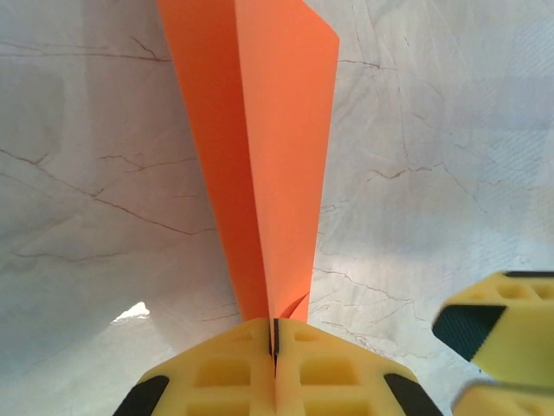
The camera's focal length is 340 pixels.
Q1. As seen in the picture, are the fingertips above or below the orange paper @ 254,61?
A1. below

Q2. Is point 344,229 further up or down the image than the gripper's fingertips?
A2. up

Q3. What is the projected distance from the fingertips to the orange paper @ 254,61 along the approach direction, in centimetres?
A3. 5

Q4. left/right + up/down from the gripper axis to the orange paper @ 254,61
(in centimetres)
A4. left: 1, up: 7

